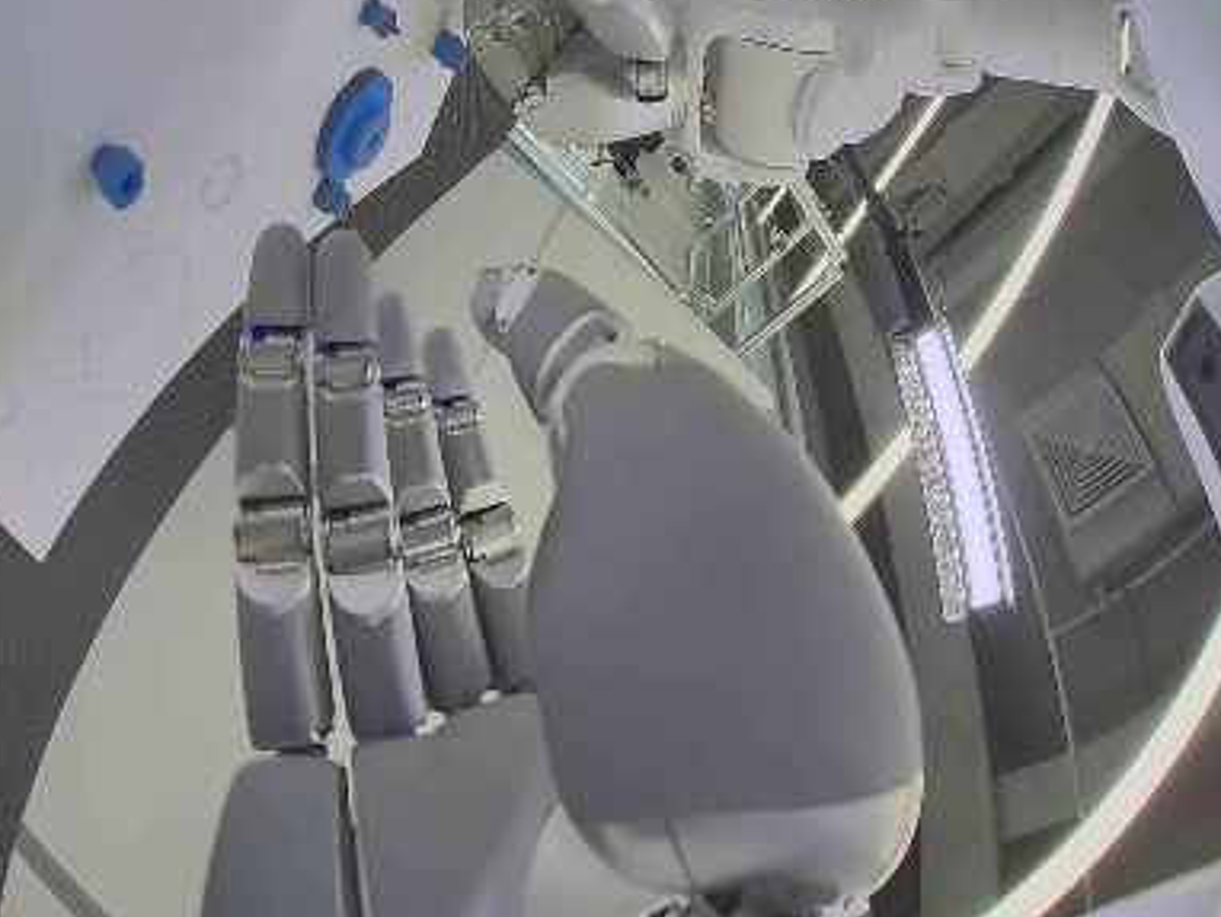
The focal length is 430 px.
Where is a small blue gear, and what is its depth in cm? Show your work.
Pixel: (356, 123)
Endpoints: (330, 180), (383, 74)
Size in the image = sqrt((383 - 330)^2 + (180 - 74)^2) = 119 px
True size ≈ 6.1 cm
Distance from the camera = focal length * true size / size in the image = 430 * 6.1 / 119 = 22.0 cm
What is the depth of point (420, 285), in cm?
124.1
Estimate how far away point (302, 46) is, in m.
0.141
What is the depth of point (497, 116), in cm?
57.8
